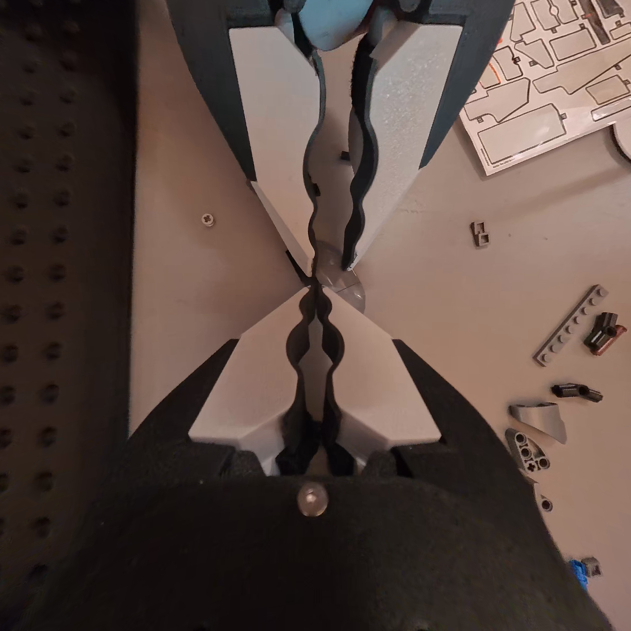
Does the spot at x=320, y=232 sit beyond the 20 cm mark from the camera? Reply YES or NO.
NO
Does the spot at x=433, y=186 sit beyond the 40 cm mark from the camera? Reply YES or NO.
NO
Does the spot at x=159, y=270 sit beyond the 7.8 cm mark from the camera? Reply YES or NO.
YES
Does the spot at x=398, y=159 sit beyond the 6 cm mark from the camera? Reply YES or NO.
YES
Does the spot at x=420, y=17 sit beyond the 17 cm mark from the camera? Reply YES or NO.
NO
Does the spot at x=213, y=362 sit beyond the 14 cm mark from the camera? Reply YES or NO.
NO
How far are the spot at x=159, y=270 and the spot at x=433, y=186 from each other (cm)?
18.8 cm
